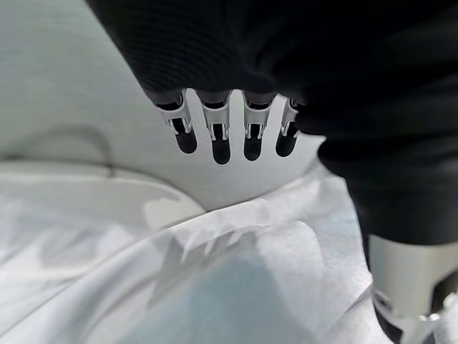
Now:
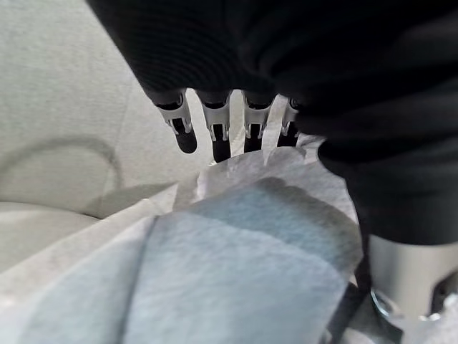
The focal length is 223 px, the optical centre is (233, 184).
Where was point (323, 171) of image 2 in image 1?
hidden
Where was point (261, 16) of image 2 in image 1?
on the gripper
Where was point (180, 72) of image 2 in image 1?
on the gripper
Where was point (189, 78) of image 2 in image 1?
on the gripper
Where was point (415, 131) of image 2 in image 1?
on the gripper
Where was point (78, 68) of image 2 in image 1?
hidden
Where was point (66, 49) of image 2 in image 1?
hidden
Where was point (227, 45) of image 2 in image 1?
on the gripper
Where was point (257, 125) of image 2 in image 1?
on the gripper
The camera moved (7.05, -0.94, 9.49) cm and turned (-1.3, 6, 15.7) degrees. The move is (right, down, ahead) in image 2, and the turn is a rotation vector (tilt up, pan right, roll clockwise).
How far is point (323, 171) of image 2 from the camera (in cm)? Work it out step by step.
Match in image 1: hidden, so can't triangulate
Estimated depth ~ 11.5 cm
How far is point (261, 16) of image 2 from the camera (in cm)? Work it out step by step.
Match in image 1: it moves with the camera, so can't triangulate
Estimated depth ~ 5.0 cm
